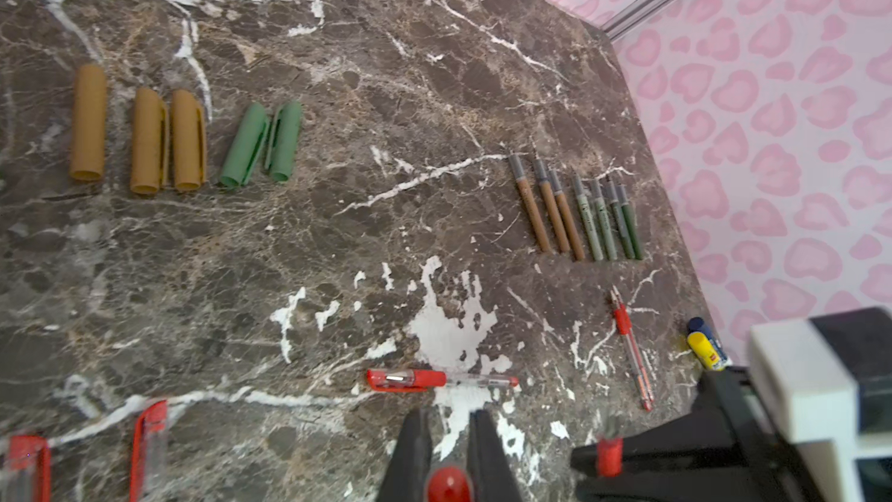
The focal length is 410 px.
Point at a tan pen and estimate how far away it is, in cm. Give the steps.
Position in the image: (515, 160)
Opposite edges: (512, 154), (546, 252)
Size in pixels = √((546 - 512)² + (252 - 154)²) = 104 px
Actual size ≈ 11.1 cm
Depth = focal length · actual size / size in pixels = 410 · 11.1 / 104 = 43.8 cm
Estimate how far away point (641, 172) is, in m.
0.730
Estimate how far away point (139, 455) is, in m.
0.190
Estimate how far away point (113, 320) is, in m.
0.202
